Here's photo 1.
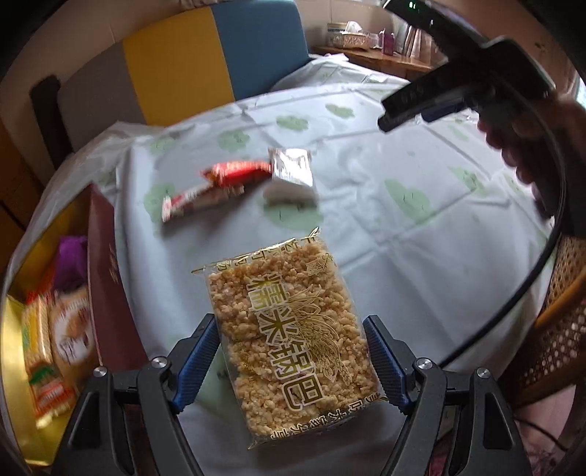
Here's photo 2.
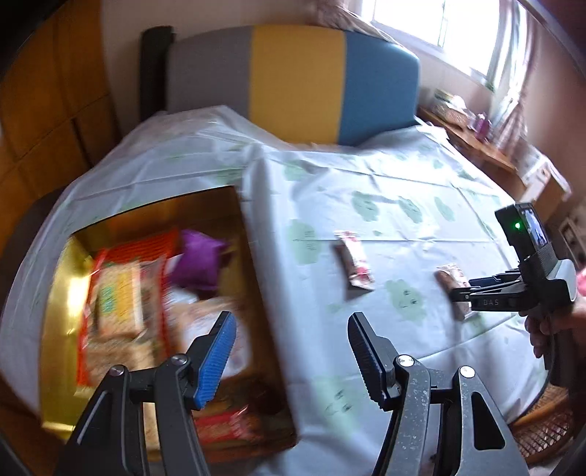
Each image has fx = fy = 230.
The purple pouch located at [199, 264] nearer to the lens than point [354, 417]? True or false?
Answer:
false
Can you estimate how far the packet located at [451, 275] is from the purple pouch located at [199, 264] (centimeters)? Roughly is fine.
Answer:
32 centimeters
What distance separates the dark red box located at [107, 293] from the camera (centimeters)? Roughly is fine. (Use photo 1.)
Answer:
12 centimeters
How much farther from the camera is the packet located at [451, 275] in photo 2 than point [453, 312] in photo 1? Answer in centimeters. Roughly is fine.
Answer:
12 centimeters
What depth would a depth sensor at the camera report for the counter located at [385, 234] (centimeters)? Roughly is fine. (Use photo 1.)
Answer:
18 centimeters
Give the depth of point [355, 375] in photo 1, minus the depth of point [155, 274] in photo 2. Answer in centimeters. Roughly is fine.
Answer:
-12 centimeters
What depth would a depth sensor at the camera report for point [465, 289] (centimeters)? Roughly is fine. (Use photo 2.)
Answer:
22 centimeters
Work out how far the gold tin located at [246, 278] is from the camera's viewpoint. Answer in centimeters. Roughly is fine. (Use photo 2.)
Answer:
24 centimeters
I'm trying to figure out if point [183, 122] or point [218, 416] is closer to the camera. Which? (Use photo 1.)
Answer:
point [218, 416]
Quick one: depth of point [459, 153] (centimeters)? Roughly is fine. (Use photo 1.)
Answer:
25 centimeters
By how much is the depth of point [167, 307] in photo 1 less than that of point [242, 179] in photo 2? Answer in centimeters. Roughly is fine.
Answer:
19 centimeters
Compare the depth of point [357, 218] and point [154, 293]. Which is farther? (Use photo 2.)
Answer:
point [357, 218]
